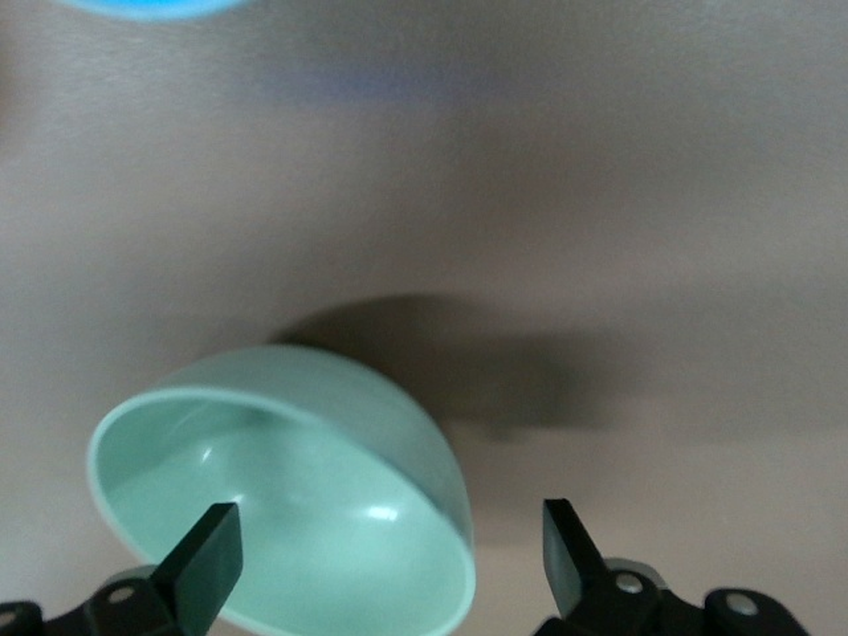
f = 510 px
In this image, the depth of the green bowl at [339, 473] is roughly 206mm.
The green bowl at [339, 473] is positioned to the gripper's left.
